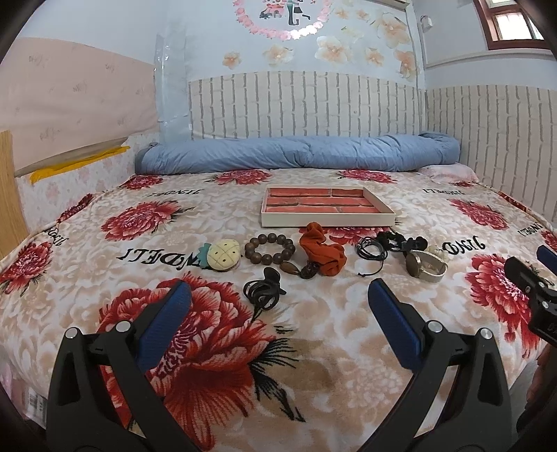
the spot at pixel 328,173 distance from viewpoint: 97.5 centimeters
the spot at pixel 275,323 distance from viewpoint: 24.3 centimeters
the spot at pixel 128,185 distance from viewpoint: 89.6 centimeters
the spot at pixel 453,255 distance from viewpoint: 34.7 centimeters
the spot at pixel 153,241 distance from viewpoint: 43.5 centimeters
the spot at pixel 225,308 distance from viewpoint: 26.7 centimeters
